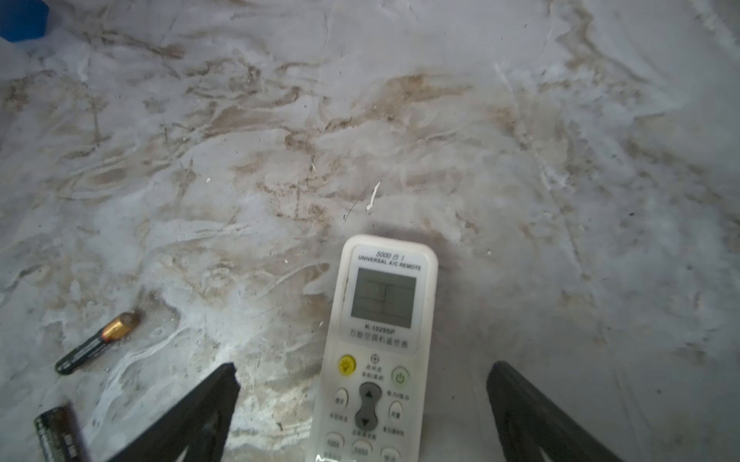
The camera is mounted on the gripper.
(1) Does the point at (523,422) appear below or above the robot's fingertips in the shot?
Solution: below
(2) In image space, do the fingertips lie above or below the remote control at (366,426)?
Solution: above
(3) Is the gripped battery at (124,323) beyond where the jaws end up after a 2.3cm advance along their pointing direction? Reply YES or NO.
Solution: YES
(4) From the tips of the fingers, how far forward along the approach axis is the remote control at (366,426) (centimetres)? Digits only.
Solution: 0.6
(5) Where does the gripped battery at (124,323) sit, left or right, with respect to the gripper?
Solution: left
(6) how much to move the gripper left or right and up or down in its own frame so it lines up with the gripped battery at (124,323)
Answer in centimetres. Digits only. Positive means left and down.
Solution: (13.7, 2.6)
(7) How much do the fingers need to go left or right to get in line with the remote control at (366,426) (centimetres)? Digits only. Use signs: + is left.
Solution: -0.2
